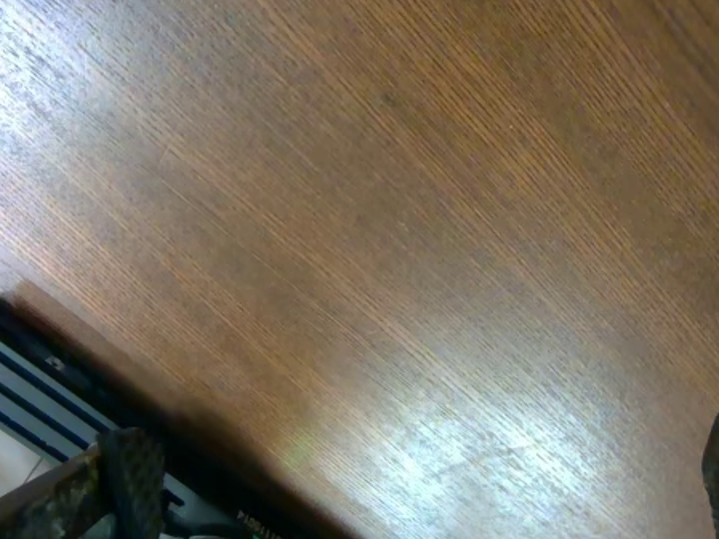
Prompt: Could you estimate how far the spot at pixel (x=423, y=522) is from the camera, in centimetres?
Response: 32.1 cm or so.

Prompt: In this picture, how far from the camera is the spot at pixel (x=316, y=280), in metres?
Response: 0.264 m, roughly.

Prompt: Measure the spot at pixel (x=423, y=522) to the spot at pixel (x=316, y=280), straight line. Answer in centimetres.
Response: I'd say 17.4 cm.

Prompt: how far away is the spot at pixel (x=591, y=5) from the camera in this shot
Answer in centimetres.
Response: Close to 19.1 cm.

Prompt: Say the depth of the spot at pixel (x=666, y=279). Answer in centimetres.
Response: Approximately 22.8 cm.

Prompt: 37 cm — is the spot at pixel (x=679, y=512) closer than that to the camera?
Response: Yes.

